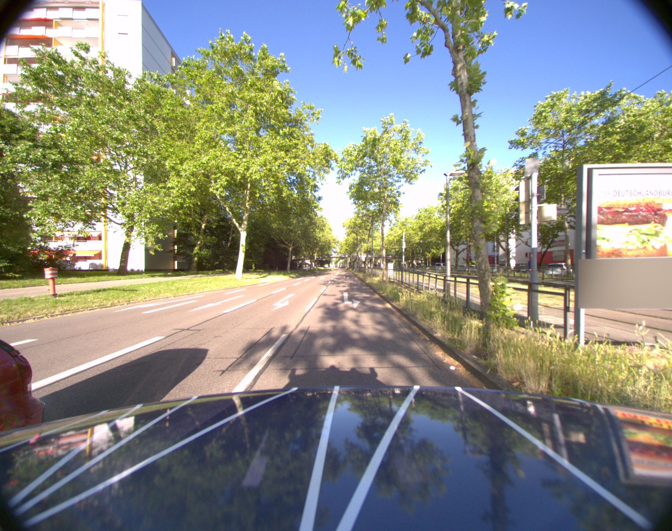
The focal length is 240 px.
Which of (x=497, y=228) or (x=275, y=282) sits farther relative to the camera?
(x=275, y=282)

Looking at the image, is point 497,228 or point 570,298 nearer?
point 570,298

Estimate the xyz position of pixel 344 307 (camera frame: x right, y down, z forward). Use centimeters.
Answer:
(27, 157, 937)

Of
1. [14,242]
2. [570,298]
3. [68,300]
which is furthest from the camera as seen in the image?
[14,242]

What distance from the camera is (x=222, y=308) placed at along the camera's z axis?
10166 millimetres

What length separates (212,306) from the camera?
10552mm

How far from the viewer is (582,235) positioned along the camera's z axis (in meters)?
3.22

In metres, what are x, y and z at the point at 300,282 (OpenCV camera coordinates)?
(-3.86, 1.48, 24.71)

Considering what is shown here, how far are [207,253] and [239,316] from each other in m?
31.7

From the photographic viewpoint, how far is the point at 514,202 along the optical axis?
31627mm

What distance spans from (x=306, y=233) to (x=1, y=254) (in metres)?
31.2

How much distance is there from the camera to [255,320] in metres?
7.60

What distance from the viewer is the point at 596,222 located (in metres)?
3.13

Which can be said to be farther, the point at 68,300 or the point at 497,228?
the point at 68,300

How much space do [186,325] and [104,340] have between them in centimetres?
180

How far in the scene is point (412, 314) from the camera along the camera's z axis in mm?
6918

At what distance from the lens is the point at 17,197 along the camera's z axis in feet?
46.2

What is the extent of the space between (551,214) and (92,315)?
14939mm

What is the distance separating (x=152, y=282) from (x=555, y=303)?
21574mm

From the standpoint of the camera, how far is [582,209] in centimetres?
323

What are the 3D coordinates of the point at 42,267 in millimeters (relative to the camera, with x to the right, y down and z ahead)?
(-20842, -58, 16676)

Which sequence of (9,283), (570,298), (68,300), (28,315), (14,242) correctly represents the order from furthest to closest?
(14,242) → (9,283) → (68,300) → (28,315) → (570,298)

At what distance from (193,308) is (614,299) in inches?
481
